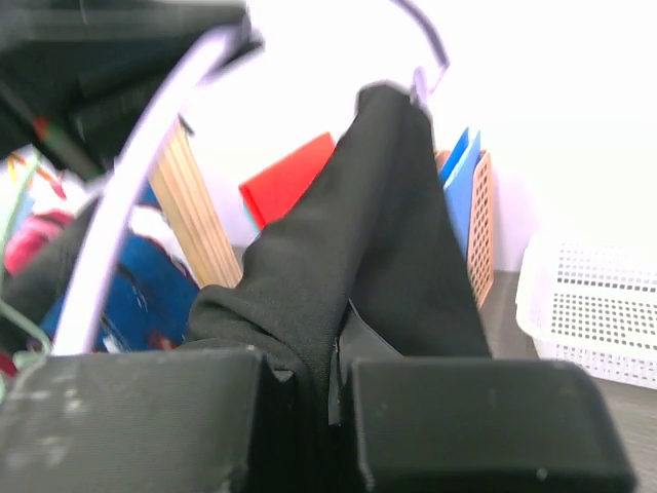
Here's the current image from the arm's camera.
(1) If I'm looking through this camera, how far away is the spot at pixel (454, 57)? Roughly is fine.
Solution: From the lens, the spot at pixel (454, 57) is about 65 centimeters away.
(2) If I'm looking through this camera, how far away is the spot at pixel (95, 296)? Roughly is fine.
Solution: From the lens, the spot at pixel (95, 296) is about 13 centimeters away.
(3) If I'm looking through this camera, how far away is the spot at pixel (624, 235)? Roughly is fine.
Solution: From the lens, the spot at pixel (624, 235) is about 67 centimeters away.
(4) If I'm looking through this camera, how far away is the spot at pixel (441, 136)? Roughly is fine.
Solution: From the lens, the spot at pixel (441, 136) is about 73 centimeters away.
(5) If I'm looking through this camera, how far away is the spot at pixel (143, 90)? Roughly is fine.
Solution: From the lens, the spot at pixel (143, 90) is about 15 centimeters away.
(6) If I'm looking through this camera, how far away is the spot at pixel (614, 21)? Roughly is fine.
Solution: From the lens, the spot at pixel (614, 21) is about 54 centimeters away.
